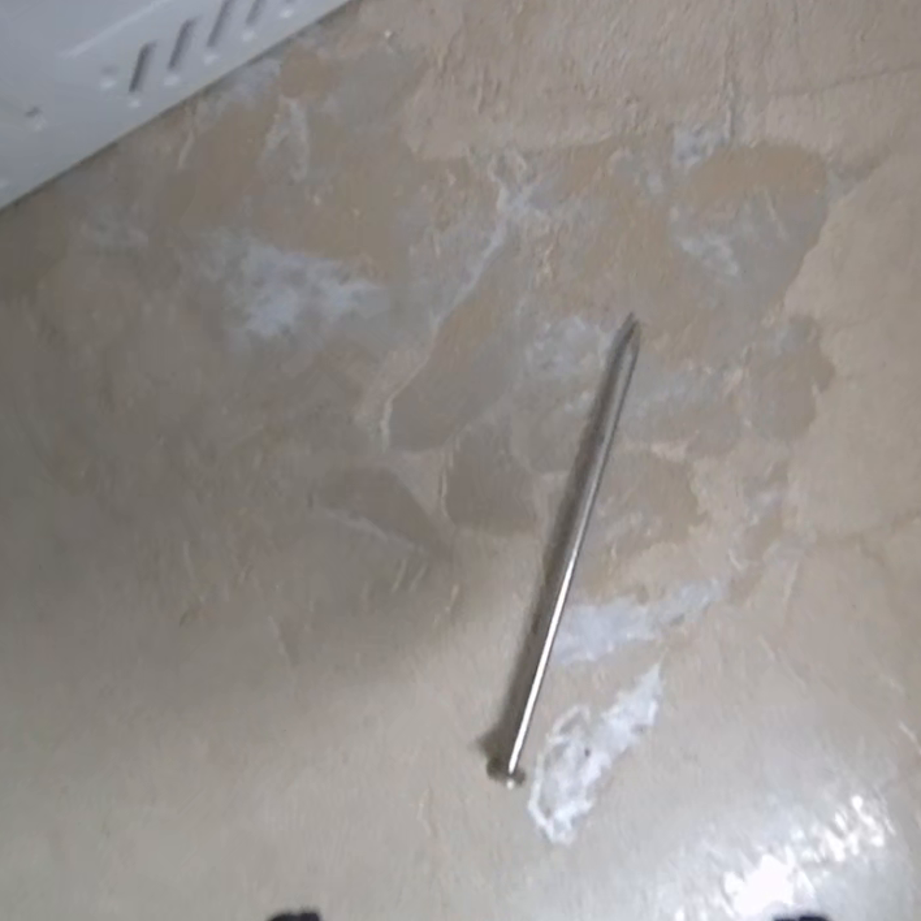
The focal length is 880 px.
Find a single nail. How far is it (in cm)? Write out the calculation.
Position in the image: (571, 543)
Edges: (505, 780), (632, 317)
Size in pixels = √((632 − 505)² + (780 − 317)²) = 480 px
Physical size ≈ 7.7 cm
Distance = focal length × physical size / size in pixels = 880 × 7.7 / 480 = 14.1 cm
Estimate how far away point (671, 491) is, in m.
0.15
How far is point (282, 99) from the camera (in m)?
0.14
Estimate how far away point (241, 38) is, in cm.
13.0
